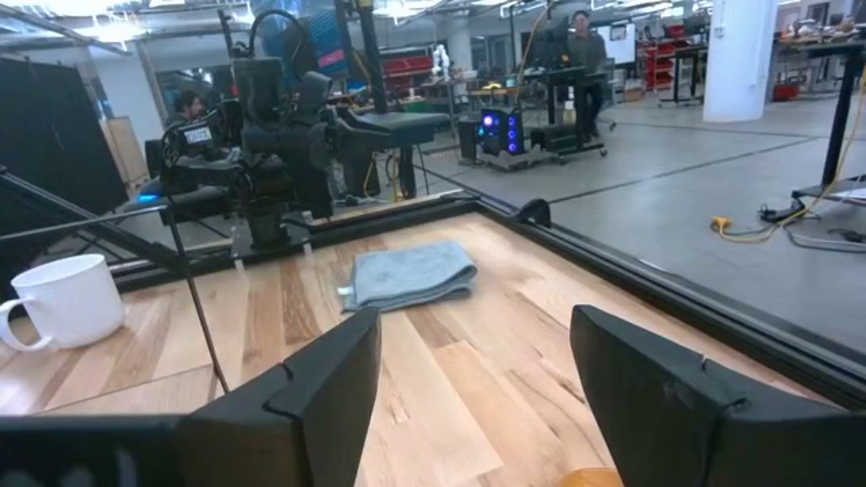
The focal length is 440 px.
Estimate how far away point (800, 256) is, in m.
2.268
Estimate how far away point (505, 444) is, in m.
0.306
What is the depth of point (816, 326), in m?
1.721
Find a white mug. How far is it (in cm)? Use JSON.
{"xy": [61, 305], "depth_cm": 48.4}
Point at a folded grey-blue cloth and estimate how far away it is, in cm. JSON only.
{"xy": [405, 275], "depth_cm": 55.4}
